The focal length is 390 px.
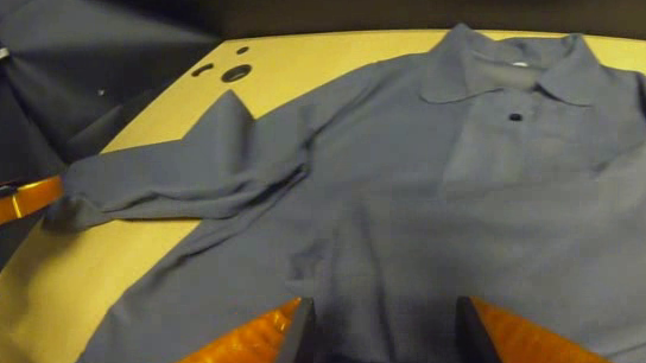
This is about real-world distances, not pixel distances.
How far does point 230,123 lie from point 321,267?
22.4 centimetres

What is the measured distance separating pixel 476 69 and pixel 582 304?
12.93 inches

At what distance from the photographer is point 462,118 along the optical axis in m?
0.369

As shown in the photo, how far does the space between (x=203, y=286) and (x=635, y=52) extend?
1.940ft

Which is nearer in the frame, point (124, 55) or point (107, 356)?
point (107, 356)

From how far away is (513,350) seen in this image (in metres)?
0.098

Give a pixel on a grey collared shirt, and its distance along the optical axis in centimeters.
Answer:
(513, 205), 26.3 centimeters

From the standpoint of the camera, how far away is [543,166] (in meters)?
0.289

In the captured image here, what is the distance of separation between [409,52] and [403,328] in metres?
0.412

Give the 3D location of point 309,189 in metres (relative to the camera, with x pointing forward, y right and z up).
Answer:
(0.361, -0.013, -0.009)

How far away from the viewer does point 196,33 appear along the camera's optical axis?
2.179ft

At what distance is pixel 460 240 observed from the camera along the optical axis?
25.8 cm

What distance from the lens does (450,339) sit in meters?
0.208

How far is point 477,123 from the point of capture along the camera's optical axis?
356mm

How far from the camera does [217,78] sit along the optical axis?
0.586 meters

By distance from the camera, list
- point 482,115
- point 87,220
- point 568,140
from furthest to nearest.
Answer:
point 87,220 > point 482,115 > point 568,140

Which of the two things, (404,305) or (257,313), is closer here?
(404,305)

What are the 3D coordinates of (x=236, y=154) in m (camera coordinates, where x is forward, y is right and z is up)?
(0.391, -0.091, 0.030)
